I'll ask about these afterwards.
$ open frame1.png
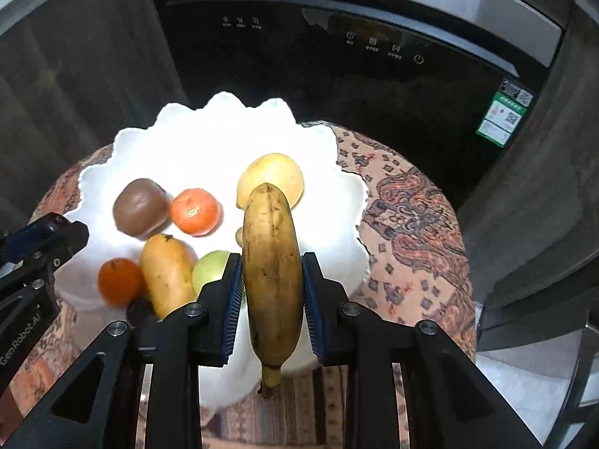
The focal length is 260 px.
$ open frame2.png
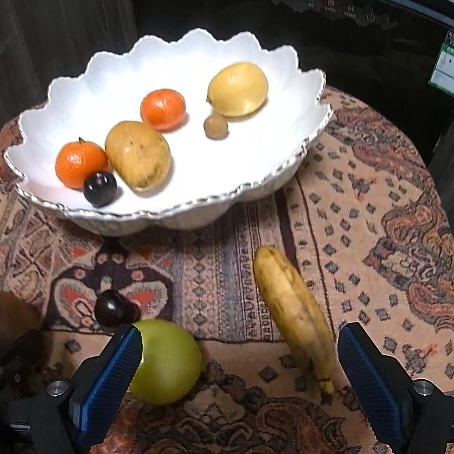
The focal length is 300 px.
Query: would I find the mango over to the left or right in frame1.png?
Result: left
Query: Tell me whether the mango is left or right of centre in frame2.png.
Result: left
